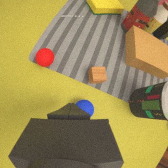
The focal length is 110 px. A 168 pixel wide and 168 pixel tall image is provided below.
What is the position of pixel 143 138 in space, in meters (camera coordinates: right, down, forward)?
(0.167, 0.148, 0.241)

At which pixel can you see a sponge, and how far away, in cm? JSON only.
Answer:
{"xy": [104, 5], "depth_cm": 25.9}

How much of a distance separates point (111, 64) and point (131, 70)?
0.061 metres

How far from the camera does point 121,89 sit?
0.822 feet

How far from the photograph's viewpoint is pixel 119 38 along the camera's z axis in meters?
0.281

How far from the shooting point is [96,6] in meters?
0.251

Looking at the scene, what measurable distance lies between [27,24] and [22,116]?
0.238 meters

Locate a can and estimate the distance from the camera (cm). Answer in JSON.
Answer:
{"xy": [156, 101], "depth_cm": 15.7}

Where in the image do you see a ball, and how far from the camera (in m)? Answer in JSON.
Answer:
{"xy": [86, 106], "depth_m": 0.188}

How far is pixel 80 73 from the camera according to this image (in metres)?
0.237

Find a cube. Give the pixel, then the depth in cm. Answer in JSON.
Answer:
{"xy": [97, 75], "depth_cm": 21.3}

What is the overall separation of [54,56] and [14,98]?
0.427 ft

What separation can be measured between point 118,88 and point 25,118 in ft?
0.727

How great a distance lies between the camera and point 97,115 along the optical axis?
0.750 ft

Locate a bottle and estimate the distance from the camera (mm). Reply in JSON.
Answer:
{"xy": [142, 12], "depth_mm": 197}

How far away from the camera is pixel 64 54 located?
239mm

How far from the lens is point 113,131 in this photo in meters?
0.229

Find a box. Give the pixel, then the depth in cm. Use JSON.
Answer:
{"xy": [147, 53], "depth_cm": 23.3}

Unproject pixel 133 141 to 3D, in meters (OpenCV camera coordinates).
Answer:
(0.132, 0.146, 0.234)

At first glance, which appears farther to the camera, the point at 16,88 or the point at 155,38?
the point at 155,38

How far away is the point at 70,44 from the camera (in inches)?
9.70
